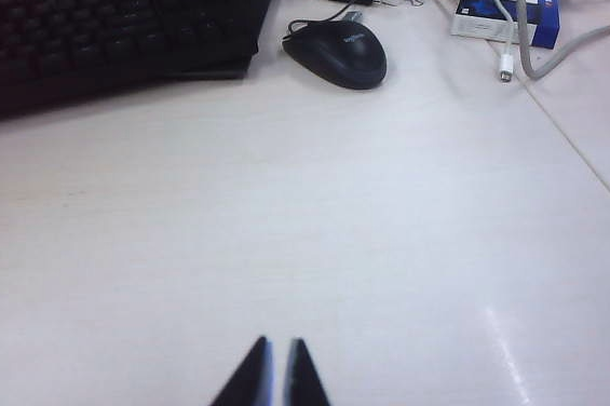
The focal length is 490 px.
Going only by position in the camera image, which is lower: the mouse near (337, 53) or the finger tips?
The finger tips are lower in the camera image.

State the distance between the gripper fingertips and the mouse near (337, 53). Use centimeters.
33.0 cm in a straight line.

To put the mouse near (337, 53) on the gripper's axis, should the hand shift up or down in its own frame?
Move the gripper down.

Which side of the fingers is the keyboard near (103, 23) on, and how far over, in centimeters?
Probably 17.9 cm to the left.

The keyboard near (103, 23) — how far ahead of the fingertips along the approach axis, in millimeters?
Roughly 337 mm.

